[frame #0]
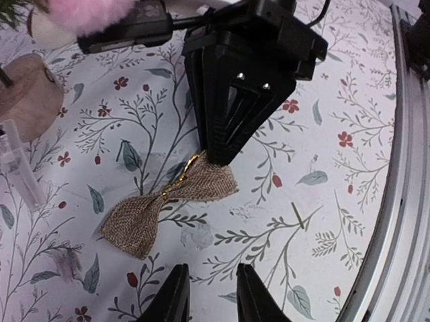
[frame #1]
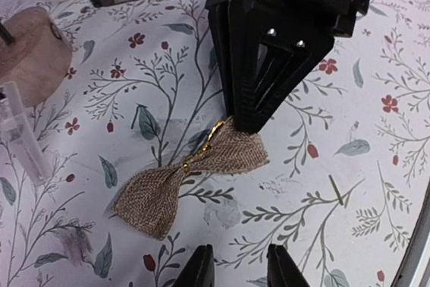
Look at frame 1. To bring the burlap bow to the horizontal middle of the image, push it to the right.
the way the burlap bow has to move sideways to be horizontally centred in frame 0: right.
